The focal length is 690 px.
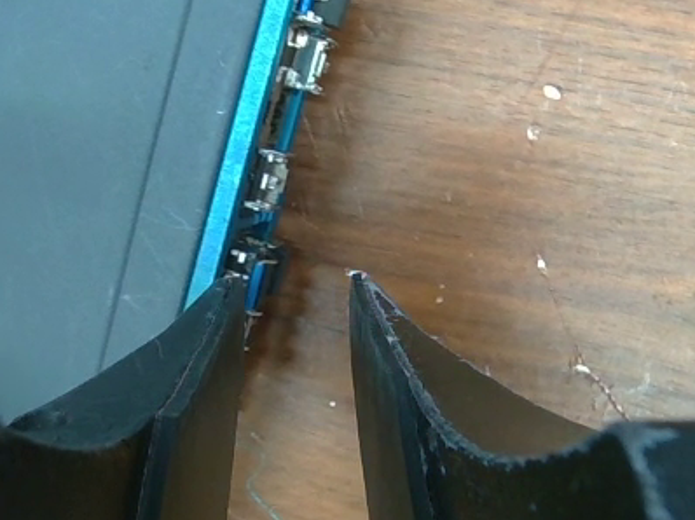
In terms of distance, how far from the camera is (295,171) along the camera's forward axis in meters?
0.18

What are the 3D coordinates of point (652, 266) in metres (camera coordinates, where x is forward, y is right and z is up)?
(0.170, 0.073, -0.001)

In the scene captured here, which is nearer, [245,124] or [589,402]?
[245,124]

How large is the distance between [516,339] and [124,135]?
4.23 inches

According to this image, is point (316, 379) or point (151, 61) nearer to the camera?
point (151, 61)

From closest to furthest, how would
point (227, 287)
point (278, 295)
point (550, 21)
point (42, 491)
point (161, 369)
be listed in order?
point (42, 491), point (161, 369), point (227, 287), point (550, 21), point (278, 295)

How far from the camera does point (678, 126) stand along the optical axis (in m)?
0.16

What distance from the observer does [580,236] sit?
17.2 centimetres

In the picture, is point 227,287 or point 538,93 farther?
point 538,93

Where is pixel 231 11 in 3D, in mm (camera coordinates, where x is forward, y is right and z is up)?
(136, -24, 51)

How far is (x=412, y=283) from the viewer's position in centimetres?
18.1

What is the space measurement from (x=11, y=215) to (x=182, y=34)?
0.194 ft

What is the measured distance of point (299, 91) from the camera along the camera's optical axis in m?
0.17

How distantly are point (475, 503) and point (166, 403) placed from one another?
43 mm

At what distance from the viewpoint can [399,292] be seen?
0.18 m

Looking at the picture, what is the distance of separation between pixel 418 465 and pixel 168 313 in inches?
3.71

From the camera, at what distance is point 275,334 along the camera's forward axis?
191mm

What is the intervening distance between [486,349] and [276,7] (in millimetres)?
100

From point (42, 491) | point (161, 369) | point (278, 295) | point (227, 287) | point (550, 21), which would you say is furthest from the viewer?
point (278, 295)

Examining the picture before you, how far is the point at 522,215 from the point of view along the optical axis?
17.3cm

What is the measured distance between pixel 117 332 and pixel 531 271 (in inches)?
3.97

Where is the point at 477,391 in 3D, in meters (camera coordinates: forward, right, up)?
(0.087, 0.016, -0.016)

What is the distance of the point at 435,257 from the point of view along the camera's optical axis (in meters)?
0.18
